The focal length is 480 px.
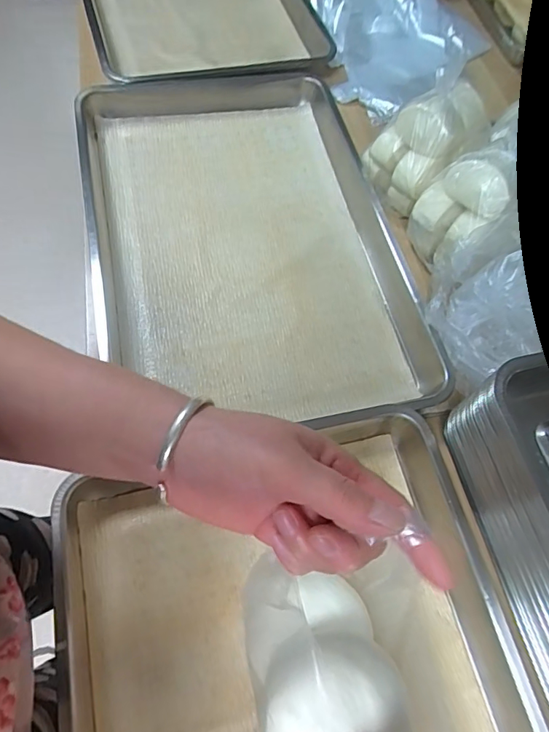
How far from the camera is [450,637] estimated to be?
18.70 inches

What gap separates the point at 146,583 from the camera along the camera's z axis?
47.2 centimetres

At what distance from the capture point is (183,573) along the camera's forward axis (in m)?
0.480

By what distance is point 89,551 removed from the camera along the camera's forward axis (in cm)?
46.7

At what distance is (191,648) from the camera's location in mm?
454

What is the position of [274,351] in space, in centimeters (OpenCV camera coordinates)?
(0.0, -1.8, 60.3)

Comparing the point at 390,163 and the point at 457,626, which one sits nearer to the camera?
the point at 457,626

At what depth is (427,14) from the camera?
904 millimetres

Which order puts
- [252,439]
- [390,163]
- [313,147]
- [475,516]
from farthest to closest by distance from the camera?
1. [313,147]
2. [390,163]
3. [475,516]
4. [252,439]

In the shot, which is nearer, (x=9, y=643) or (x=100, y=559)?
(x=9, y=643)

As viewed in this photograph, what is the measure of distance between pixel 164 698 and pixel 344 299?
48.5cm

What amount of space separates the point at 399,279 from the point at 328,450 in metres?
0.472

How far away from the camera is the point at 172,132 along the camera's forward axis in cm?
75.5

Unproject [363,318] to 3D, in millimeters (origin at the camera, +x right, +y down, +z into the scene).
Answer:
(119, -64, 635)

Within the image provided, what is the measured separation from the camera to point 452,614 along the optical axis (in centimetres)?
48.3

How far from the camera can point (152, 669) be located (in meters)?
0.442

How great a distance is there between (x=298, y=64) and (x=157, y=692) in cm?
89.5

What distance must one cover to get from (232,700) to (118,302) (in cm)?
45.2

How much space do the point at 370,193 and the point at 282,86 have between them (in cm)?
25.0

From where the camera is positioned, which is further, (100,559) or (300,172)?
(300,172)

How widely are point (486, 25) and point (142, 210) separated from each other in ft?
3.080

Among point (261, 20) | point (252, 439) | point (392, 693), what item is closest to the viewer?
point (252, 439)

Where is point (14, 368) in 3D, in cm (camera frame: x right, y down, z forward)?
(-13.2, 0.1, 24.1)
